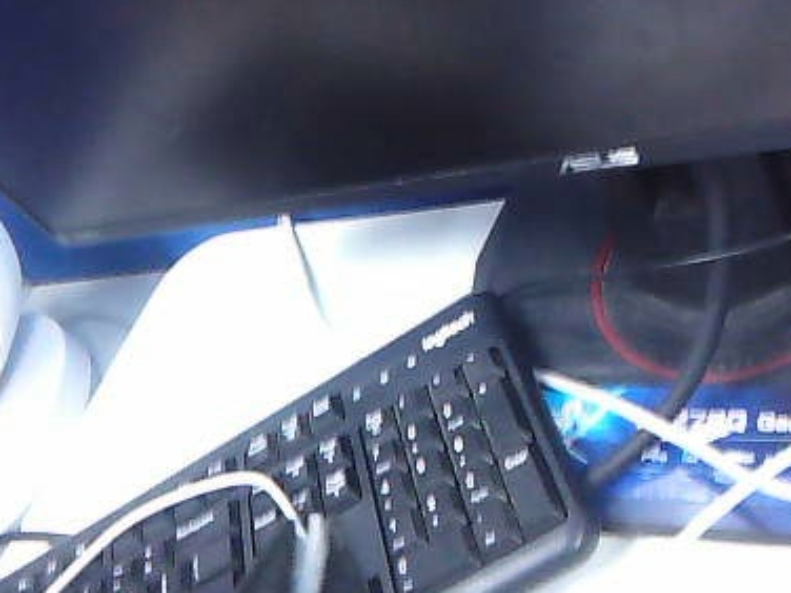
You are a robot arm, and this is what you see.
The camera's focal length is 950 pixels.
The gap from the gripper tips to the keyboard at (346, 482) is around 34.7 cm.
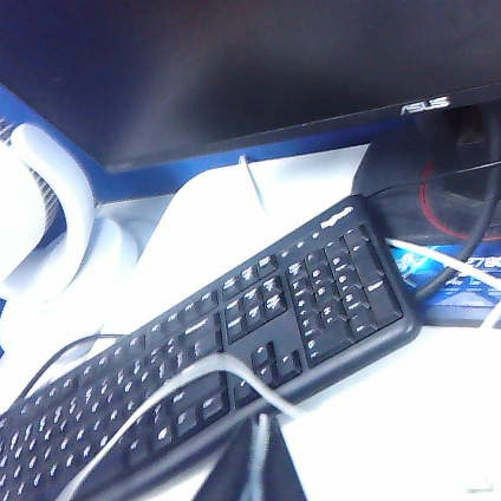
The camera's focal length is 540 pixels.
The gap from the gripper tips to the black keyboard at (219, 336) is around 35.4 cm.
